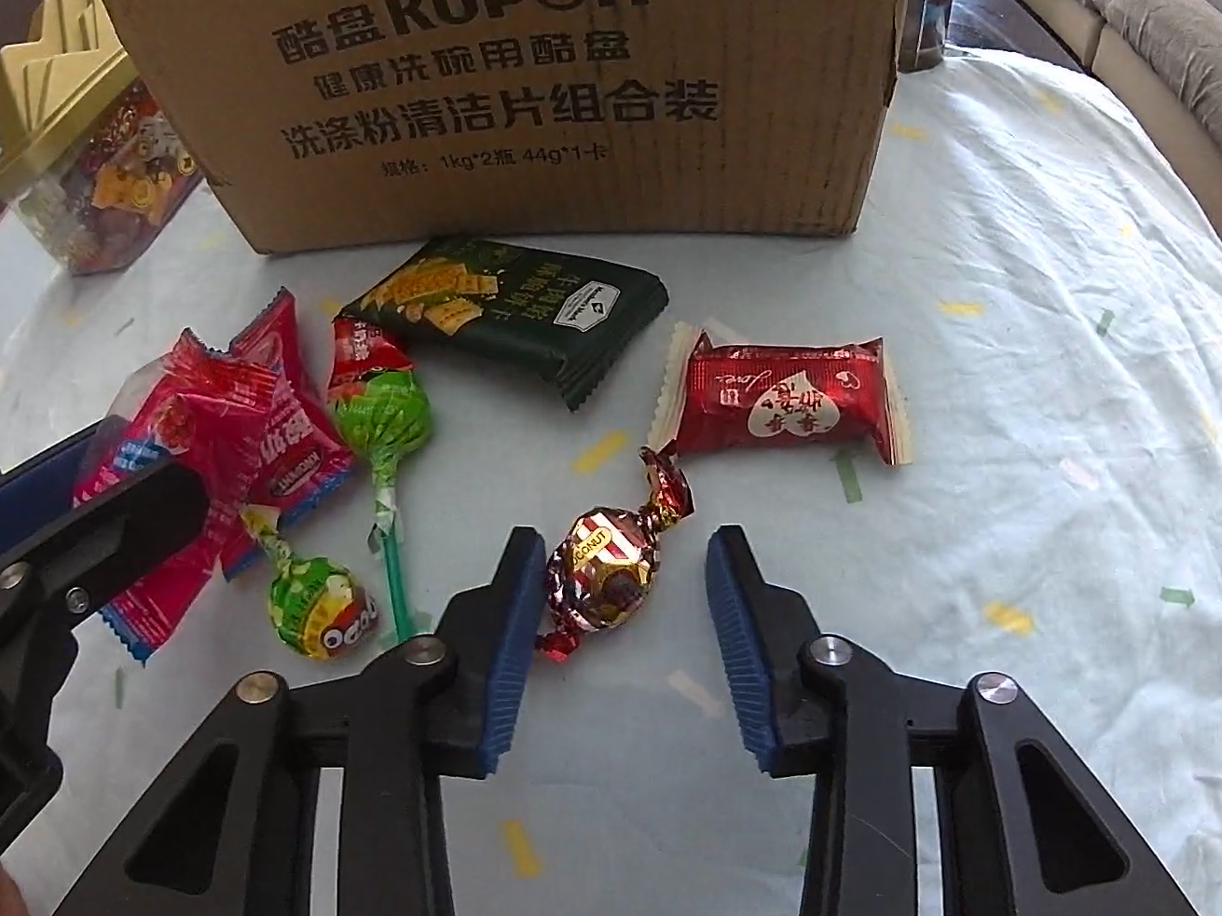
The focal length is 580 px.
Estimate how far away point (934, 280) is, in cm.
16.1
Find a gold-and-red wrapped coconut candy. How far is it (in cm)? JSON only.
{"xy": [612, 565], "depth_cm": 10.9}
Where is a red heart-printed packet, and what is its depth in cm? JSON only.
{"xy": [782, 400], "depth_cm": 12.5}
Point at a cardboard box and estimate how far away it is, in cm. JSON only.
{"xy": [523, 24], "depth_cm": 11.6}
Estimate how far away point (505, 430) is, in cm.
14.8
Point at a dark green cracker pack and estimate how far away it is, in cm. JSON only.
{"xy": [515, 313], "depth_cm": 14.3}
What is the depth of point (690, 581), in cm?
12.3
